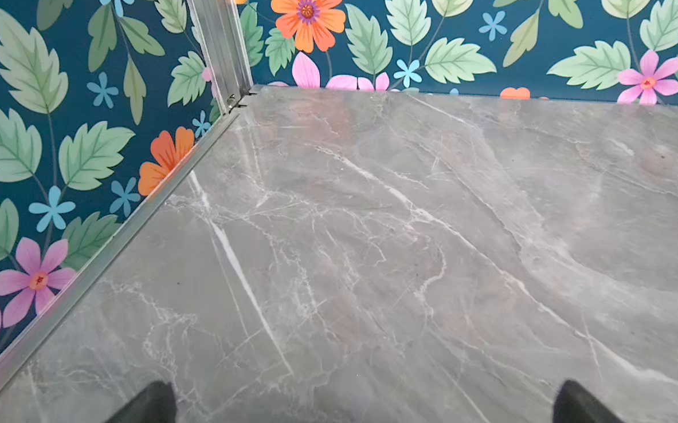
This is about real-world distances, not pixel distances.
Distance, point [38, 257] to point [670, 361]? Use a full sentence. Answer: Between point [38, 257] and point [670, 361], the distance is 411 millimeters.
Out of point [341, 404] and point [173, 89], which one is the farther away? Use a full sentence. Answer: Between point [341, 404] and point [173, 89], the one lying at greater depth is point [173, 89].
Find the difference in distance from the camera, point [66, 166] versus point [496, 290]. Use a full sentence. Answer: Subtracting the depth of point [496, 290] from that of point [66, 166] gives 91 millimeters.
Is point [38, 257] less than 200 millimeters out from the lens? Answer yes or no. Answer: no
Tell me if point [670, 361] is farther away than point [259, 230]. Answer yes or no. Answer: no
